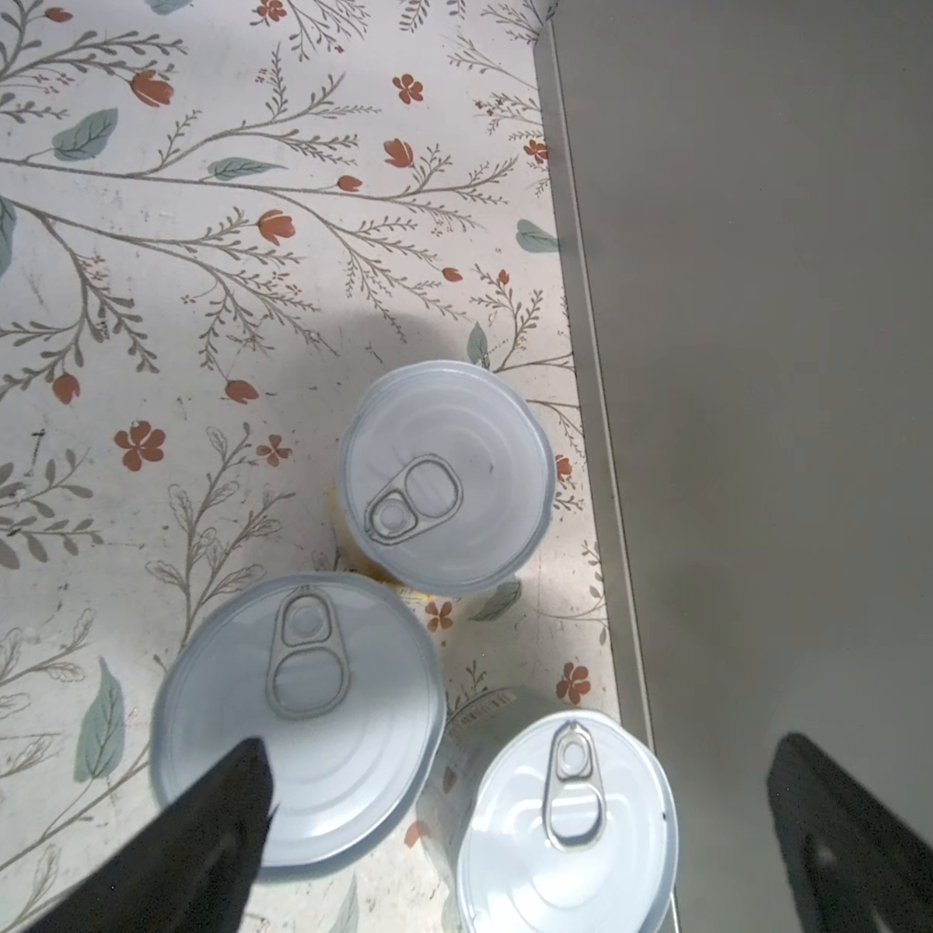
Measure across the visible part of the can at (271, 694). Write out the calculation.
True span ≈ 7.4 cm
Edge pixels: (194, 636), (414, 801)
Apparent span = sqrt((414 - 194)^2 + (801 - 636)^2) = 275 px
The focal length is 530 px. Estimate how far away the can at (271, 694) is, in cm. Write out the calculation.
Depth = focal length * true span / apparent span = 530 * 7.4 / 275 = 14.3 cm
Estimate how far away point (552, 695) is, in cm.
23.3
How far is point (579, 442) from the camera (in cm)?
26.8
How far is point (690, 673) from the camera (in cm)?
20.7
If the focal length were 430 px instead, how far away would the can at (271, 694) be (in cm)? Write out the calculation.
Depth = focal length * true span / apparent span = 430 * 7.4 / 275 = 11.6 cm
